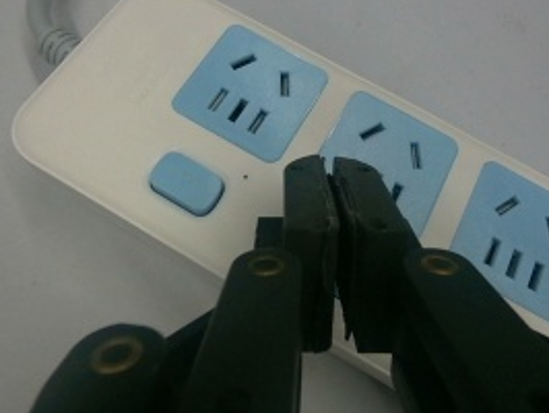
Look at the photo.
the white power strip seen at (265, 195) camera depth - 11.6 cm
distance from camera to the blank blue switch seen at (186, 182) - 11.4 cm
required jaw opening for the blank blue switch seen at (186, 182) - 1.2 cm
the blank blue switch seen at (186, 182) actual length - 1.8 cm
